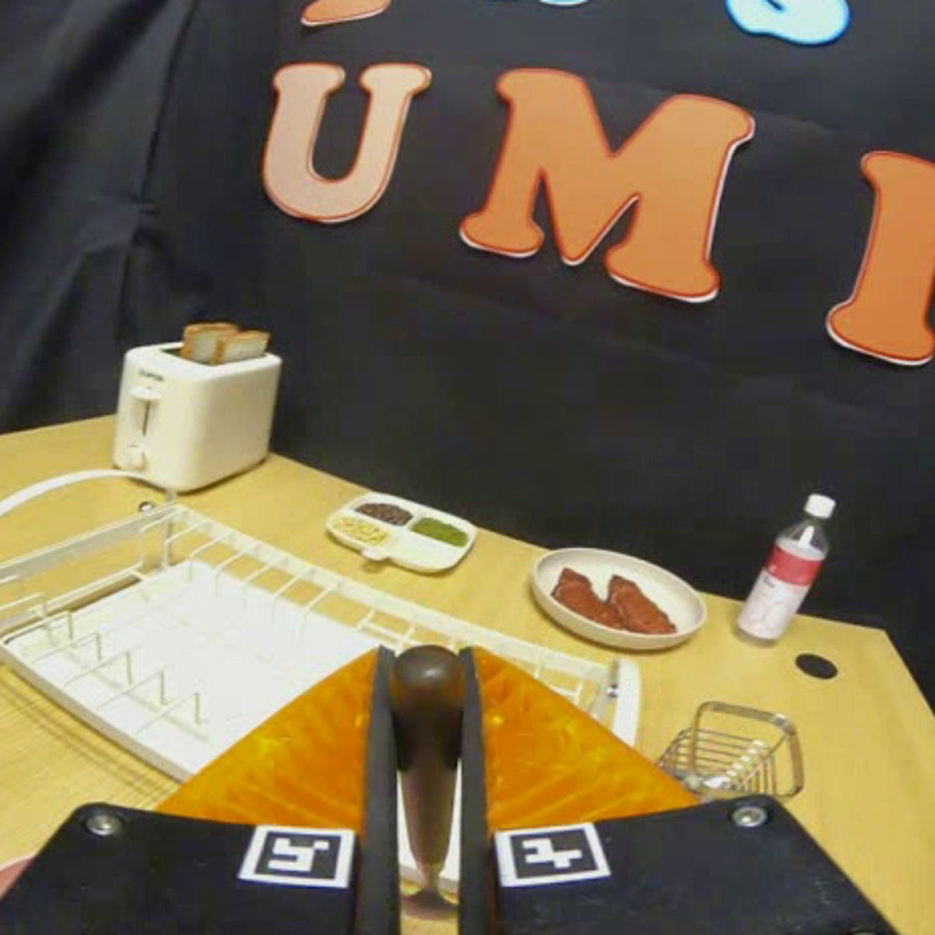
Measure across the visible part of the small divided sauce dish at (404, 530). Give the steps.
Actual size ≈ 14.4 cm
Edge pixels: (334, 514), (467, 553)
Size in pixels = √((467 − 334)² + (553 − 514)²) = 139 px
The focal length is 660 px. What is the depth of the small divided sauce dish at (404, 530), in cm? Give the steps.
Depth = focal length × actual size ÷ size in pixels = 660 × 14.4 ÷ 139 = 68.4 cm
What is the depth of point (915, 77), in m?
0.576
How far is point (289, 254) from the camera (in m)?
0.942
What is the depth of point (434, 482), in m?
0.877
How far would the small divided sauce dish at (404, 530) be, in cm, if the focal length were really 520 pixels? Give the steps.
Depth = focal length × actual size ÷ size in pixels = 520 × 14.4 ÷ 139 = 53.9 cm
